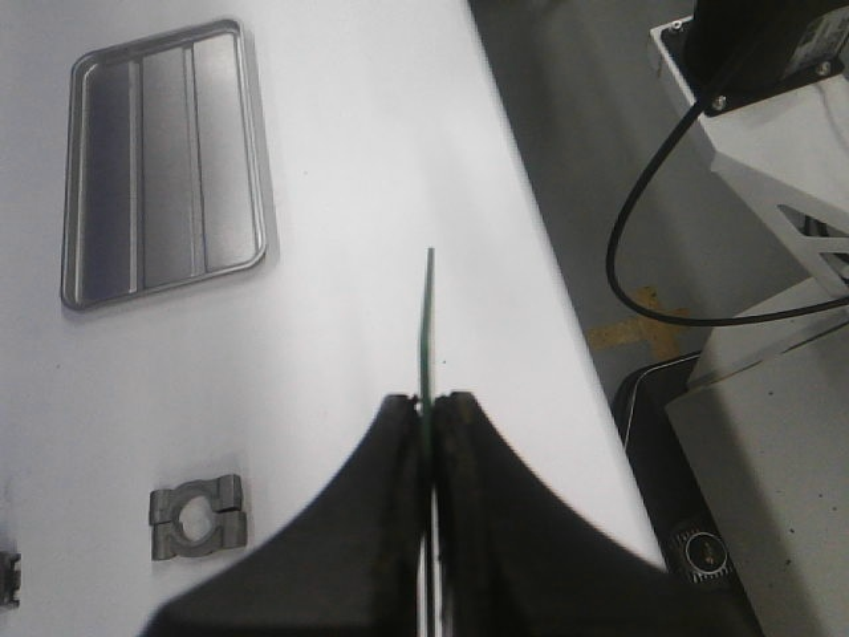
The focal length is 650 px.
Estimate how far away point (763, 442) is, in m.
0.710
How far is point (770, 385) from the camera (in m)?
0.695
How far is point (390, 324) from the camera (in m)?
0.410
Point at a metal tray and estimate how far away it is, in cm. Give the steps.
Pixel: (163, 198)
Opposite edges: (68, 164), (259, 164)
Apparent span = 259 - 68 = 191 px
Actual span ~ 14.8 cm
Depth = focal length * actual span / apparent span = 650 * 14.8 / 191 = 50.4 cm
